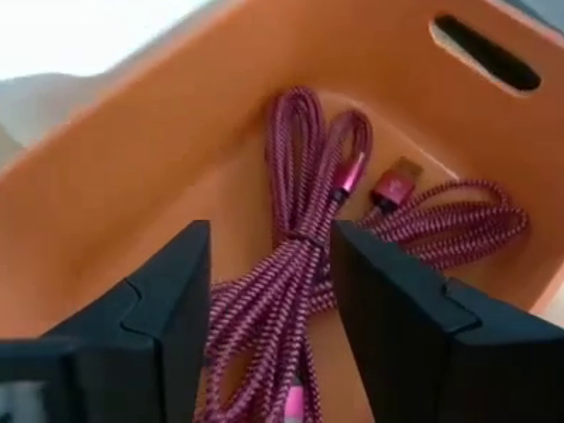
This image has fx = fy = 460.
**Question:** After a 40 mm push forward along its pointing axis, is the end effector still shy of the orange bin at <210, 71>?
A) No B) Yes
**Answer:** B

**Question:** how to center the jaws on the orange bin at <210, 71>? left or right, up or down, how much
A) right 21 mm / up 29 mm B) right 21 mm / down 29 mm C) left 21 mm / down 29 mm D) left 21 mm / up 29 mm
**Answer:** D

